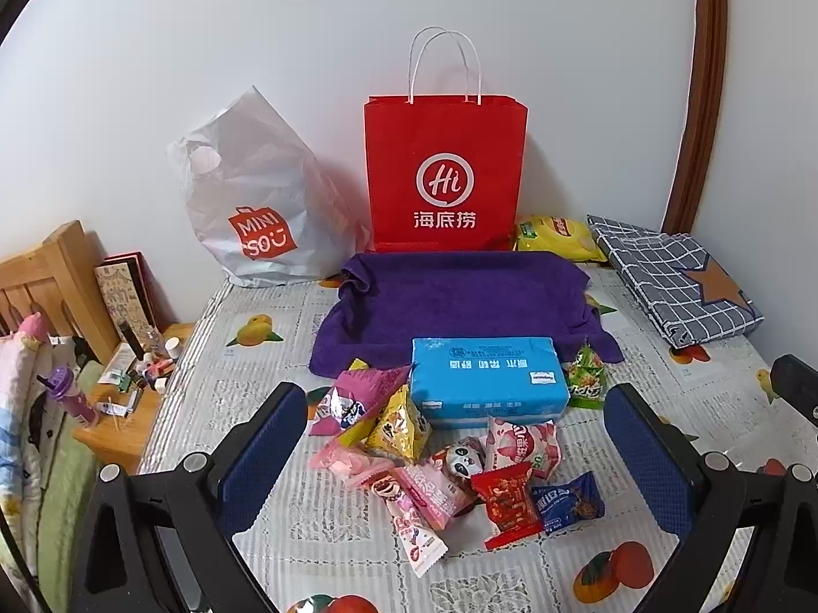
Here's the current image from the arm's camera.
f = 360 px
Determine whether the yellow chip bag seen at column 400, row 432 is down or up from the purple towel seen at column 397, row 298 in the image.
down
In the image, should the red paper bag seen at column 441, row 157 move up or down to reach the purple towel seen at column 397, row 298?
down
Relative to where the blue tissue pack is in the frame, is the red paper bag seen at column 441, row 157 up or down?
up
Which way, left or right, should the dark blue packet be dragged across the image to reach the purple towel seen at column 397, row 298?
left
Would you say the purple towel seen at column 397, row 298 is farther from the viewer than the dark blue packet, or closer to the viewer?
farther
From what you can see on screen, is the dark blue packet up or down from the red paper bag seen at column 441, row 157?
down
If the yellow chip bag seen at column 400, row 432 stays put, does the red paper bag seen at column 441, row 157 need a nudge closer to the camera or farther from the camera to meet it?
closer
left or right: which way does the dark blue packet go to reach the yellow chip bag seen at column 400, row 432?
left
